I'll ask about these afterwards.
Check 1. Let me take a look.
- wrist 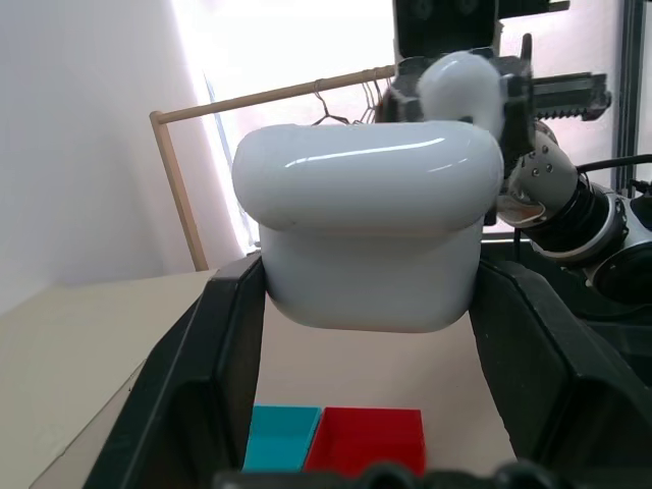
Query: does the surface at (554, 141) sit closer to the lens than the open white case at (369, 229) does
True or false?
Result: false
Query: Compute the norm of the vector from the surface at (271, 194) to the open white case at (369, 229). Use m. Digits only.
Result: 0.020
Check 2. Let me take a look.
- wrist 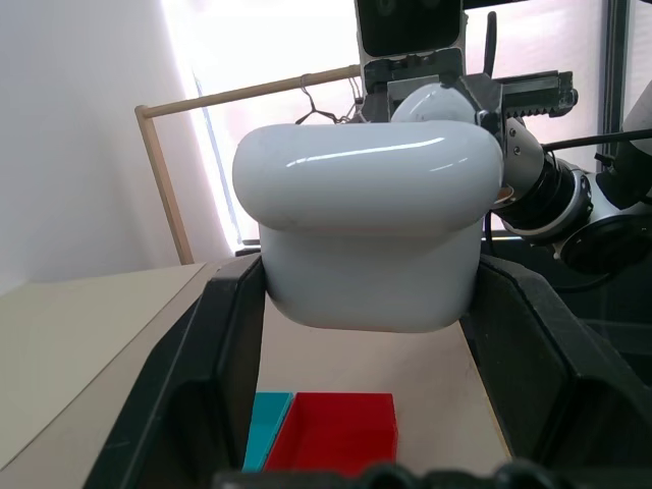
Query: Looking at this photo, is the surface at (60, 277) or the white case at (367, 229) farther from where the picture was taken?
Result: surface at (60, 277)
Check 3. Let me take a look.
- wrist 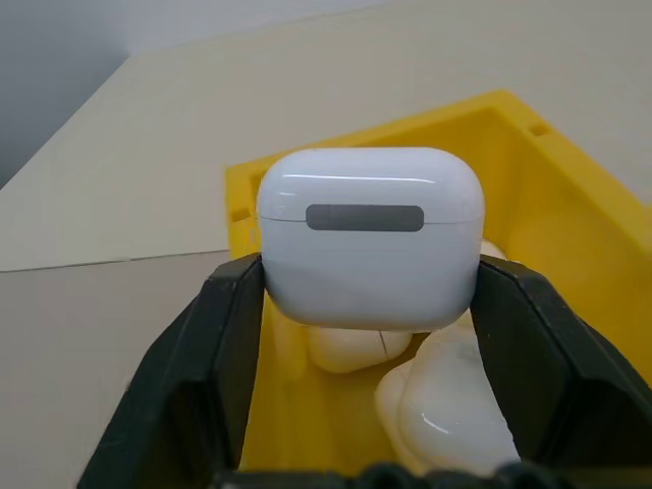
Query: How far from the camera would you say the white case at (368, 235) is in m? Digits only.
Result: 0.085
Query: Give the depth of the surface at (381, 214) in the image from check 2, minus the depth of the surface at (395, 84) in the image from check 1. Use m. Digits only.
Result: -0.078
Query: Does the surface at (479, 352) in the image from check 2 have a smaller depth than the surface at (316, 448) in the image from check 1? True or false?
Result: true
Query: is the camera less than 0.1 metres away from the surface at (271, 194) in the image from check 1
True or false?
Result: true
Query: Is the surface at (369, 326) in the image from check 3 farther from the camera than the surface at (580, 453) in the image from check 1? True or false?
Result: true
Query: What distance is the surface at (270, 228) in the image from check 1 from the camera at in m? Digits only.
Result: 0.084
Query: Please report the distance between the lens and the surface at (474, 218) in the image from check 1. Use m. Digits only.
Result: 0.074
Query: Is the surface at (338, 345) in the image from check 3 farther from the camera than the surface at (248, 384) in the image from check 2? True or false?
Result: true
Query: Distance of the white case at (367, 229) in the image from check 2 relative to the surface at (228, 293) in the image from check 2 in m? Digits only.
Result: 0.029
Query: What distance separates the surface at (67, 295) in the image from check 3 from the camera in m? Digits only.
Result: 0.238
